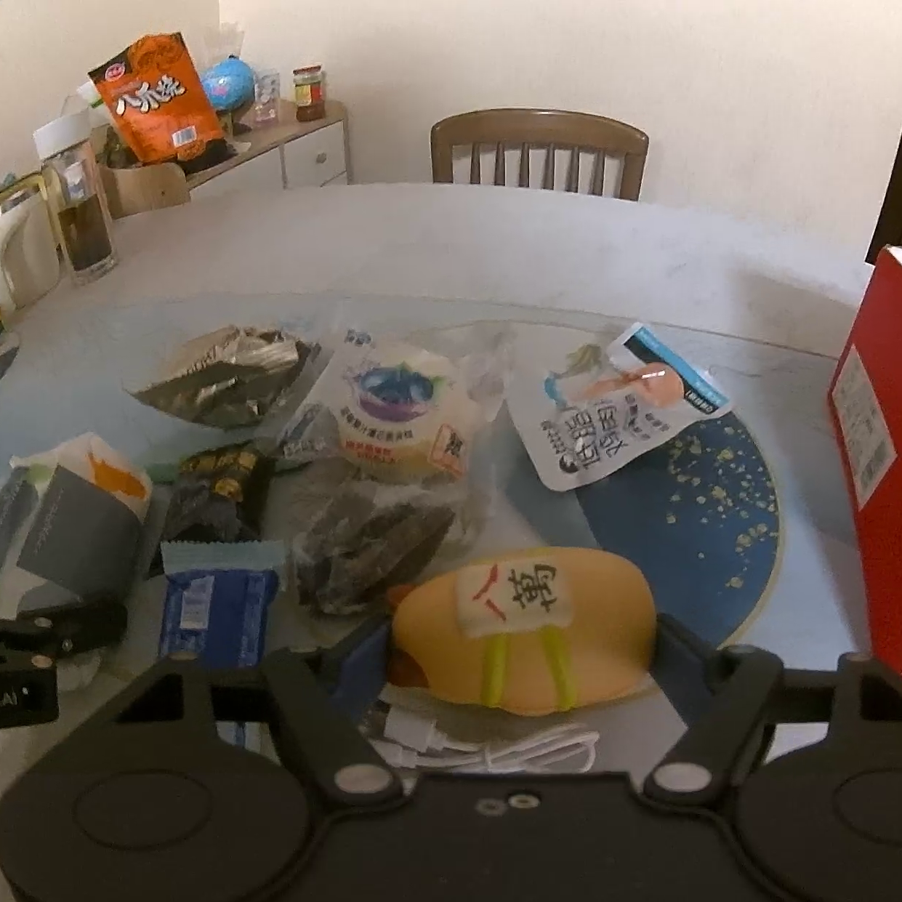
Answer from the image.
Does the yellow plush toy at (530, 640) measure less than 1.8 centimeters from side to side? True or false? false
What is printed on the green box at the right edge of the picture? The box at the right edge is red, not green, and it has a pale label with small print that is too blurry to read.
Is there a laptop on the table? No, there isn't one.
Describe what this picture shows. A black gripper holds a soft-looking yellow-orange object over a round table scattered with snack packets and a white cable, with a wooden chair and a cabinet in the background.
